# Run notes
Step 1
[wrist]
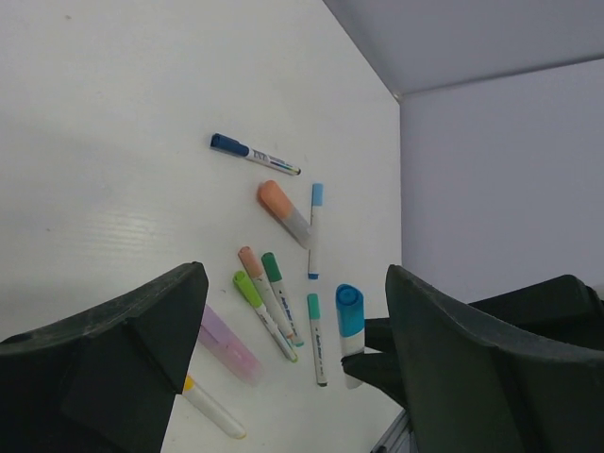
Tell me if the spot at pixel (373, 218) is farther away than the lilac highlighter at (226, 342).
yes

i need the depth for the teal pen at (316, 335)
46.1 cm

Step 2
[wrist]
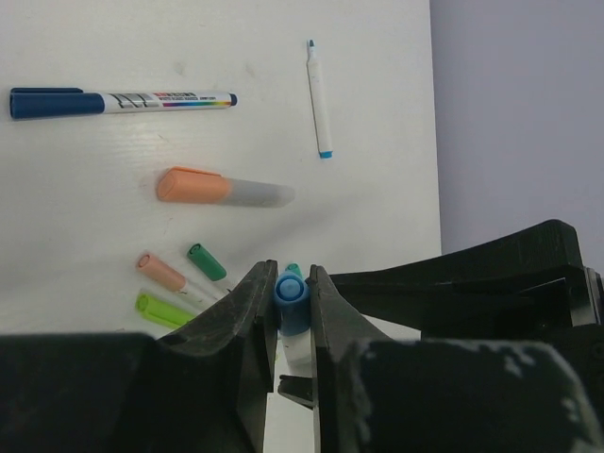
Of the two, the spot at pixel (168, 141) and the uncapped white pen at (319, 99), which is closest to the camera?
the spot at pixel (168, 141)

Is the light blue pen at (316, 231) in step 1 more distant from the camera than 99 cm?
no

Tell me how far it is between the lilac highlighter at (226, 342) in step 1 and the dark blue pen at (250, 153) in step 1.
17.1 cm

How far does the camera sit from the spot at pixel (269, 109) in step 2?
31.1 cm

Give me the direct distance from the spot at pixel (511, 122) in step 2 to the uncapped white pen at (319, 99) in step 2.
42.8 cm

